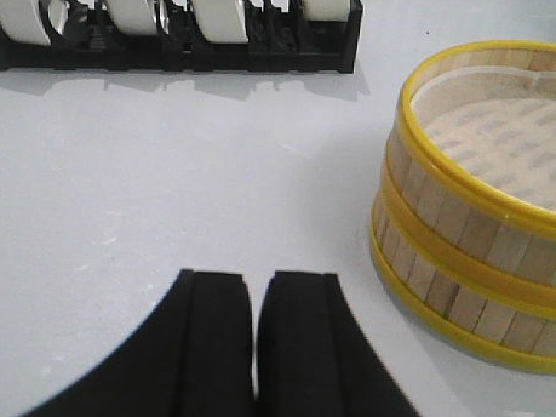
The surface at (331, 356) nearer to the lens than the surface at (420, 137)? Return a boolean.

true

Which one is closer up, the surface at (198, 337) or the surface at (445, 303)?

the surface at (198, 337)

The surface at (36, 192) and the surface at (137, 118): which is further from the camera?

the surface at (137, 118)

